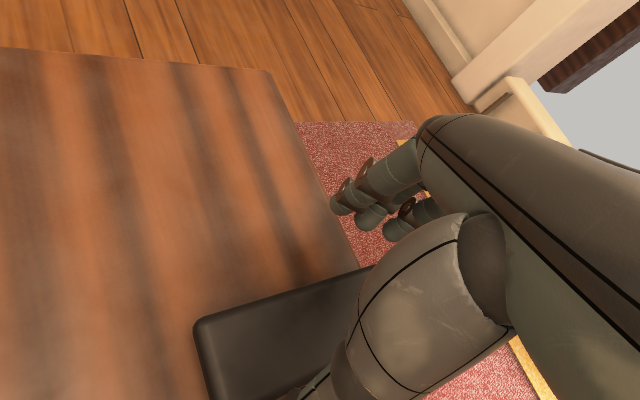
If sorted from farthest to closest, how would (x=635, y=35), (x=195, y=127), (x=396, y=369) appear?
(x=635, y=35) > (x=195, y=127) > (x=396, y=369)

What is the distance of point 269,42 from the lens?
1100mm

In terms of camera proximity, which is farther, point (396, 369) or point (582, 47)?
point (582, 47)

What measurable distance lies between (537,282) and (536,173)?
1.03 inches

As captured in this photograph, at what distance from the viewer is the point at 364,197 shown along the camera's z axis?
19.9 centimetres

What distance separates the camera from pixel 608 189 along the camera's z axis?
0.068 meters

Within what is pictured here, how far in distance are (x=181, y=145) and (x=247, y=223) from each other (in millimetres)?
66

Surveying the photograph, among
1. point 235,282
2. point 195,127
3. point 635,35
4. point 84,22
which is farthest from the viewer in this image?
point 635,35

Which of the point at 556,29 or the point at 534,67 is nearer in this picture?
the point at 556,29

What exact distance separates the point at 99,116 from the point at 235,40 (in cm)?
90.1

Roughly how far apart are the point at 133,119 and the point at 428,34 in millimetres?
1745

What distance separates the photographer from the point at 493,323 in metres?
0.082

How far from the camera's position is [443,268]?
0.084 metres

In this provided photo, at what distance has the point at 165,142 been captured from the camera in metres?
0.234

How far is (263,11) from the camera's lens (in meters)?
1.162

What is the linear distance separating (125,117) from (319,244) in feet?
0.483

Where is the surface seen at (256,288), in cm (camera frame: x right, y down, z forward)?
(-3.7, 5.2, 21.7)

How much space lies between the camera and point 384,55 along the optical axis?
142.7cm

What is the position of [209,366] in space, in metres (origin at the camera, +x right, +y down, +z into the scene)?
(-0.051, 0.078, 0.173)

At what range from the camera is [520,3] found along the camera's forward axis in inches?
57.19

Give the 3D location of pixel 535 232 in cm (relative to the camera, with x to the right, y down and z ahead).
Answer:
(4.1, 0.6, 7.1)

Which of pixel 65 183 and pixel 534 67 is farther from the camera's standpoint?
pixel 534 67

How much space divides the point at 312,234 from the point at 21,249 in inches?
6.21
